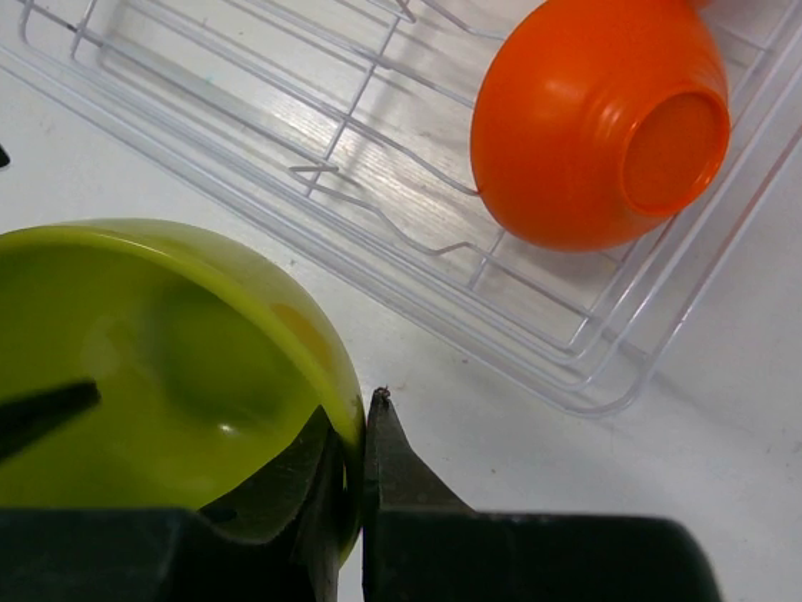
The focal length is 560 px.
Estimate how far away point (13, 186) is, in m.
0.403
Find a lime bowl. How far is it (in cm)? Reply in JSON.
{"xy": [209, 351], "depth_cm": 17.2}
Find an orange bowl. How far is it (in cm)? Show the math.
Position in the image: (602, 127)
Edges: (472, 125), (729, 125)
Apparent size = 729 - 472 = 257 px
True size ≈ 9.5 cm
Distance = focal length · true size / apparent size = 560 · 9.5 / 257 = 20.7 cm
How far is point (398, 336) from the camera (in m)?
0.341
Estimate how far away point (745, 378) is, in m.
0.297
